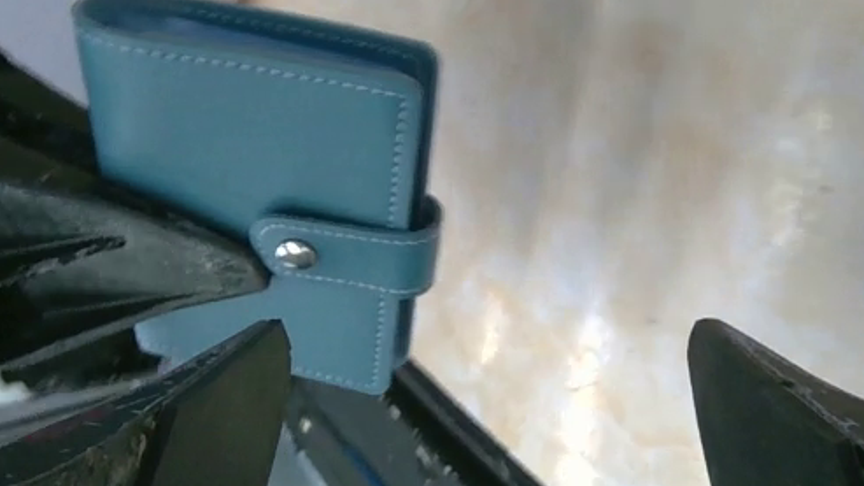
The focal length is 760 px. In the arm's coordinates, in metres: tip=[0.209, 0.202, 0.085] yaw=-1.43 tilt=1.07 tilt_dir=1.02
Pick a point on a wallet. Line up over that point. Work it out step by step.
Wallet: at (263, 109)
Where the gripper would land: (731, 265)
Offset right in the image ≈ -0.049 m
Offset up in the image ≈ 0.041 m
Image right, in the arm's axes = (cos(yaw), sin(yaw)) = (cos(-1.43), sin(-1.43)) = (0.140, -0.990)
Image up, in the arm's axes = (-sin(yaw), cos(yaw)) = (0.990, 0.140)
Move = offset right × image right + offset up × image up = -0.049 × (0.140, -0.990) + 0.041 × (0.990, 0.140) = (0.034, 0.054) m
Target = tip + move = (0.209, 0.202) + (0.034, 0.054) = (0.243, 0.256) m
Length of the move = √(0.034² + 0.054²) = 0.064 m
Lined up before the move (within 0.02 m)? 0.064 ≥ 0.02, so no
